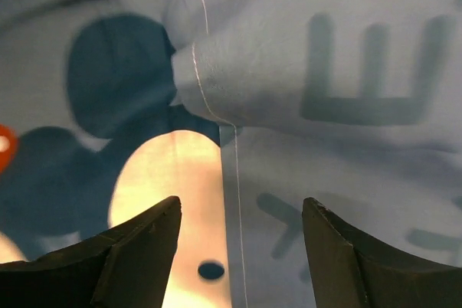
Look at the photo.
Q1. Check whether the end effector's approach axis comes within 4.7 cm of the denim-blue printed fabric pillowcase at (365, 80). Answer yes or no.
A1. No

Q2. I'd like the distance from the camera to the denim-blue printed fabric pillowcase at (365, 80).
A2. 12.5 cm

